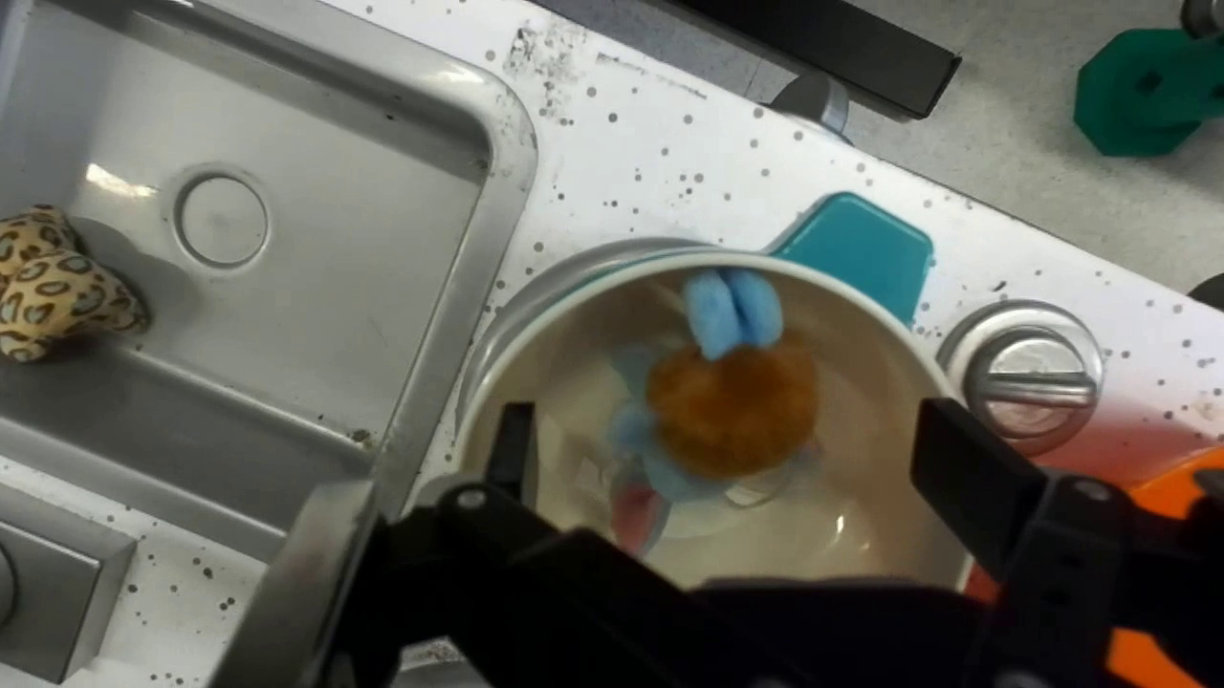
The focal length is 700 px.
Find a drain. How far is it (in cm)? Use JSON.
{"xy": [223, 216], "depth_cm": 30.2}
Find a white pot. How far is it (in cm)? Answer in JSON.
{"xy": [847, 524], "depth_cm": 19.3}
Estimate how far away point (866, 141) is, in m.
0.772
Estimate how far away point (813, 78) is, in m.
0.271
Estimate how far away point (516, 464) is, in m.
0.123
